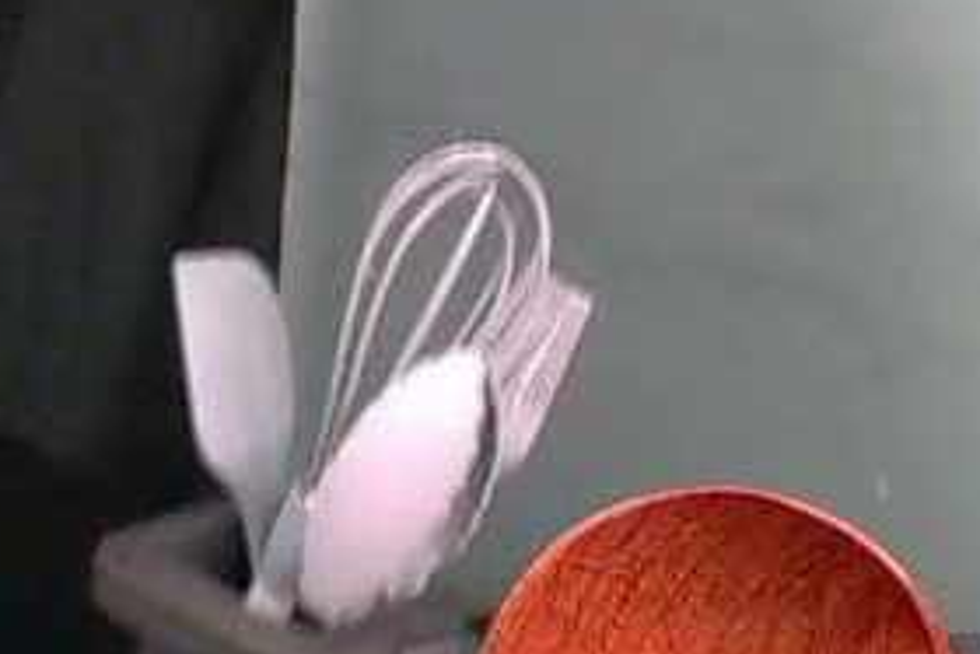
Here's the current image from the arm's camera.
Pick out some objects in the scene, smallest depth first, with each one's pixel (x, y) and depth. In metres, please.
white spoon: [404, 487], 0.306 m
white spatula: [239, 382], 0.363 m

